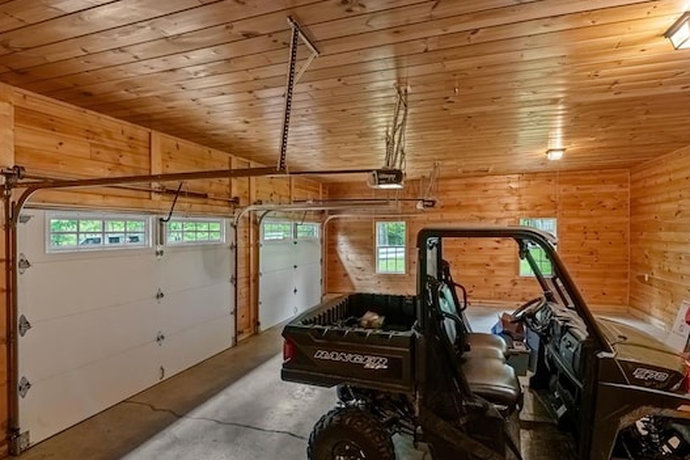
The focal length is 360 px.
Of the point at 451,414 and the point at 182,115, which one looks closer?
the point at 451,414

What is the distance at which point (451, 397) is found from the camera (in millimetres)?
2018

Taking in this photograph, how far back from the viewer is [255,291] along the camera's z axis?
19.2 ft

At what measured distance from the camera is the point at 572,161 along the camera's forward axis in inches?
228

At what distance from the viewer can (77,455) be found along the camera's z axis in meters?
2.78

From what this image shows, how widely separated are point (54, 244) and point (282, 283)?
147 inches

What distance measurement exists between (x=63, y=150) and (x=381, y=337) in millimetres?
3127

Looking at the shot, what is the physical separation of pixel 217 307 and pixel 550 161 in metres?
5.64

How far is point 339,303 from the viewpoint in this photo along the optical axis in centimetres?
315

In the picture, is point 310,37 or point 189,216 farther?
point 189,216

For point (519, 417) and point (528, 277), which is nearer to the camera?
point (519, 417)

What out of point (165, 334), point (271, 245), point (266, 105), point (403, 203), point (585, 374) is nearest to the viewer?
point (585, 374)

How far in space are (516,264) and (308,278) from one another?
428cm

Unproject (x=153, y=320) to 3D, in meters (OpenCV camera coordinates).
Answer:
(-2.04, 0.98, 4.00)

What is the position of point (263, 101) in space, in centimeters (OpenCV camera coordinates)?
(-67, -108, 312)

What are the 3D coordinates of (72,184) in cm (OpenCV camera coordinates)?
(-188, -31, 265)

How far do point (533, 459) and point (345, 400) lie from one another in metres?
1.27

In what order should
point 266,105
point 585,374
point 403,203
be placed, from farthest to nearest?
point 403,203
point 266,105
point 585,374

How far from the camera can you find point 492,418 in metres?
1.95

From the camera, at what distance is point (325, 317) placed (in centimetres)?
284

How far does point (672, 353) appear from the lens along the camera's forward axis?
74.4 inches

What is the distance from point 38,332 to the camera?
298 cm

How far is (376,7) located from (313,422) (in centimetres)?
312
